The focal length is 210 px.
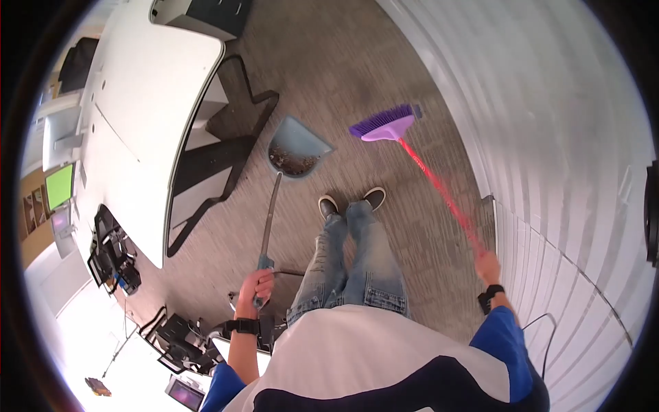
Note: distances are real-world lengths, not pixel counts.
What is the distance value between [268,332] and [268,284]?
111mm

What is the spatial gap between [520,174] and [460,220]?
590 mm

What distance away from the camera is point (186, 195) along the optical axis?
929 mm

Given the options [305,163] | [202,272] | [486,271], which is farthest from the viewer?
[202,272]

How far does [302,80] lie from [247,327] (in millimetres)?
1193

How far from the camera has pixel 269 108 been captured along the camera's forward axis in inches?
42.17

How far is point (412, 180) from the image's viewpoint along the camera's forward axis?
1156mm

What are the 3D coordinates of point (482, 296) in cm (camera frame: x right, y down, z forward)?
(38.0, 22.1, 43.9)

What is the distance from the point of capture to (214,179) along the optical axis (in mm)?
1080

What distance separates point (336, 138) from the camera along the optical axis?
1124 mm

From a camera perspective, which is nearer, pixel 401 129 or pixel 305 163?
pixel 401 129

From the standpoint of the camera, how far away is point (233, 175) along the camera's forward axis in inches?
48.50

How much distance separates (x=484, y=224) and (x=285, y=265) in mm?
1429

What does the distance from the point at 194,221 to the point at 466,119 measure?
1591 millimetres

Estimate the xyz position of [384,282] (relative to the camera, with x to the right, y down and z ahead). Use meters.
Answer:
(0.120, 0.183, 0.536)

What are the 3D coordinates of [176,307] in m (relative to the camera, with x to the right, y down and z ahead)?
(-2.383, 1.357, 2.157)

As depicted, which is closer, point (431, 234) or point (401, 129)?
point (401, 129)

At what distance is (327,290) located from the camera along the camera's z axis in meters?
0.545

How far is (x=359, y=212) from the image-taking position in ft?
3.415

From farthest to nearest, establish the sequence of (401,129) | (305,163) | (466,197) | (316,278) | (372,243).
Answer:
1. (466,197)
2. (305,163)
3. (401,129)
4. (372,243)
5. (316,278)

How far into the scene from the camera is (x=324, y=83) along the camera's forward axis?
1014mm

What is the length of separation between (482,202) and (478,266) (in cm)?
86.3

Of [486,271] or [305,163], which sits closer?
[486,271]
